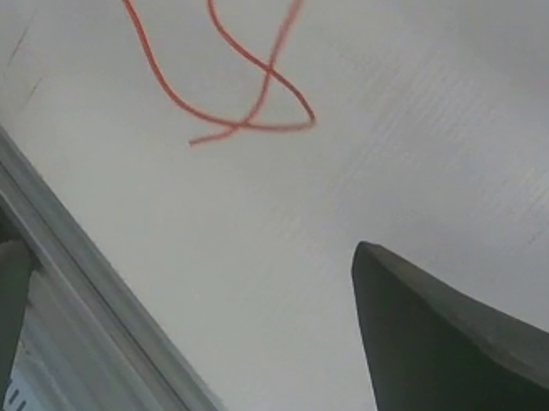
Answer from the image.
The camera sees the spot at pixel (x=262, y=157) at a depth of 40 centimetres.
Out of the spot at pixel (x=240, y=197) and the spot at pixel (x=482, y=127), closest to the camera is the spot at pixel (x=482, y=127).
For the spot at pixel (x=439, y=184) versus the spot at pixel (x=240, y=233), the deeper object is the spot at pixel (x=240, y=233).
